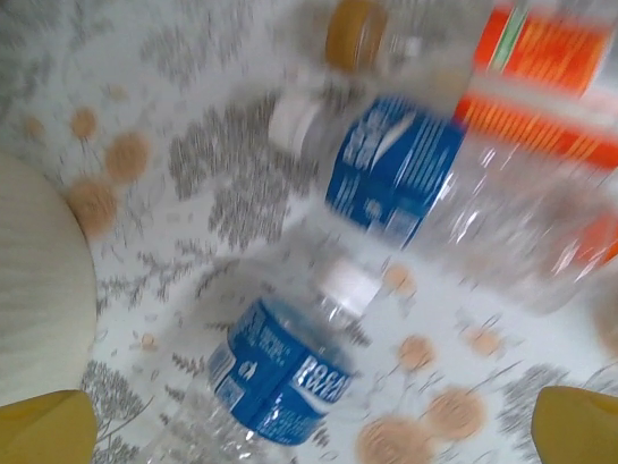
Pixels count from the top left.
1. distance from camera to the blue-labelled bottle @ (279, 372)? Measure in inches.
7.6 inches.
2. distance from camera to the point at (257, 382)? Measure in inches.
7.6 inches.
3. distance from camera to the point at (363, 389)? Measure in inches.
9.8 inches.
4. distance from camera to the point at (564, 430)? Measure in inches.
3.2 inches.
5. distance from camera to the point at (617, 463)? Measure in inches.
2.7 inches.
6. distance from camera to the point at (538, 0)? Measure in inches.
9.7 inches.
